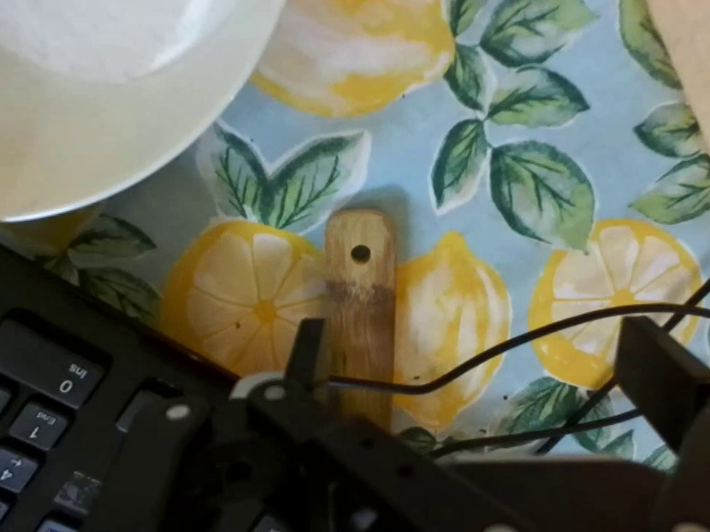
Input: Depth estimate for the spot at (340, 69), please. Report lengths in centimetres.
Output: About 18.8 centimetres.
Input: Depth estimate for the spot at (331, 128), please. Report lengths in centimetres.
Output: About 19.4 centimetres.
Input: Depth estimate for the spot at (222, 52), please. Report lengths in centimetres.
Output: About 16.3 centimetres.
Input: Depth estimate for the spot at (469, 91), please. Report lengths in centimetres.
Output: About 19.2 centimetres.
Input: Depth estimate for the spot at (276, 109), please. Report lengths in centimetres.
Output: About 19.1 centimetres.
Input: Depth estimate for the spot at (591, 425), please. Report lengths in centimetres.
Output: About 23.6 centimetres.
